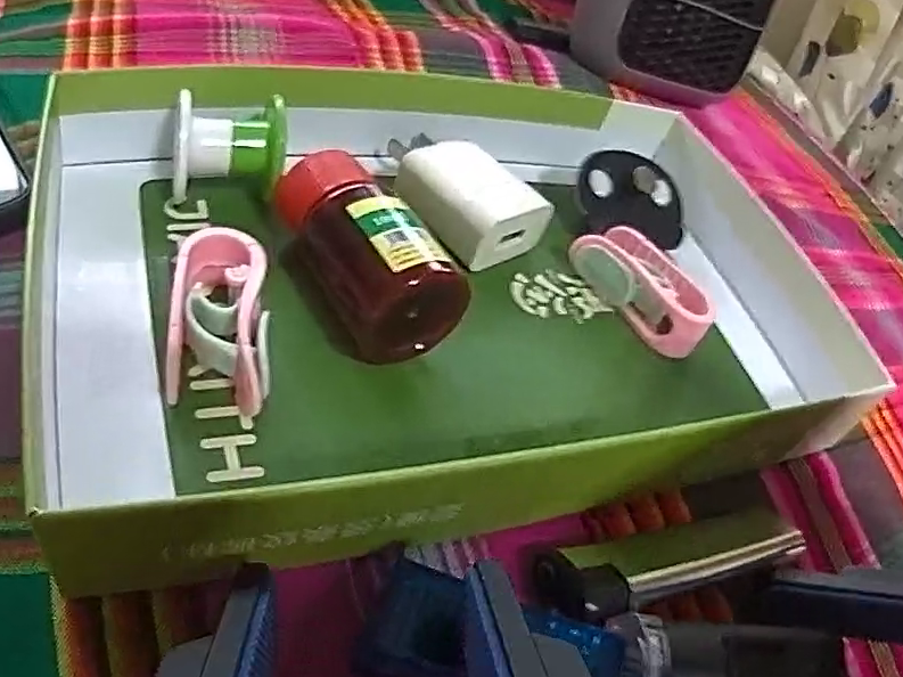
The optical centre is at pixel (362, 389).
Express the location of the white charger relative to the camera as a 3D vector in millimetres, with the axes being x right, y forward, z up.
Answer: 35, 198, 54
Could you estimate the x, y, z coordinates of the brown bottle relative to the camera? I'd like them in millimetres, and the axes are x right, y forward, z up.
Answer: 7, 159, 25
